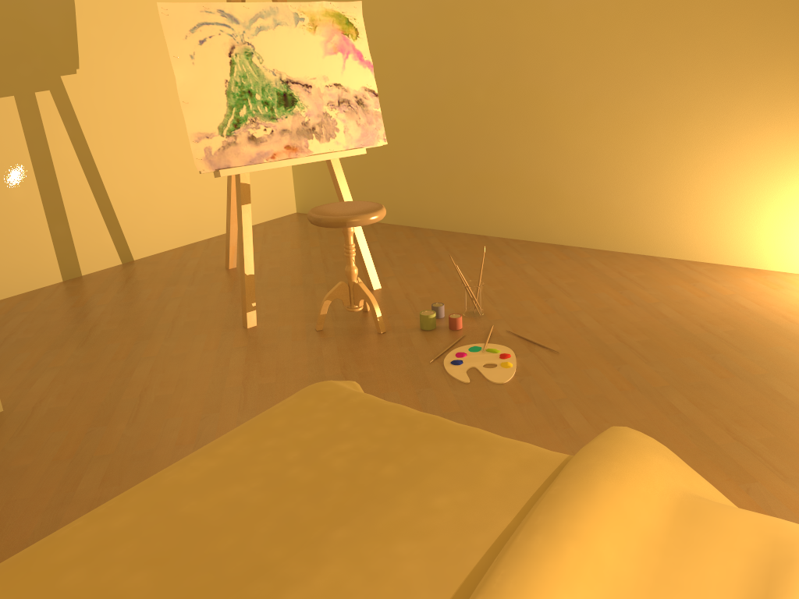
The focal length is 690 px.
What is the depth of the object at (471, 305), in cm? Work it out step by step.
Edges: (476, 288), (477, 317)
Real size ≈ 13.6 cm
Size in the image = √((477 - 476)² + (317 - 288)²) = 29 px
Depth = focal length × real size / size in the image = 690 × 13.6 / 29 = 323.6 cm
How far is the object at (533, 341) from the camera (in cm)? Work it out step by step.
Edges: (506, 330), (558, 352)
Real size ≈ 24.0 cm
Size in the image = √((558 - 506)² + (352 - 330)²) = 56 px
Depth = focal length × real size / size in the image = 690 × 24.0 / 56 = 295.7 cm
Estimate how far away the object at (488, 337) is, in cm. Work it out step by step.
Edges: (493, 326), (483, 351)
Real size ≈ 11.7 cm
Size in the image = √((493 - 483)² + (351 - 326)²) = 27 px
Depth = focal length × real size / size in the image = 690 × 11.7 / 27 = 299.0 cm
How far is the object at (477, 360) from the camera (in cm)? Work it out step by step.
Edges: (443, 363), (516, 363)
Real size ≈ 29.3 cm
Size in the image = 516 - 443 = 73 px
Depth = focal length × real size / size in the image = 690 × 29.3 / 73 = 276.9 cm
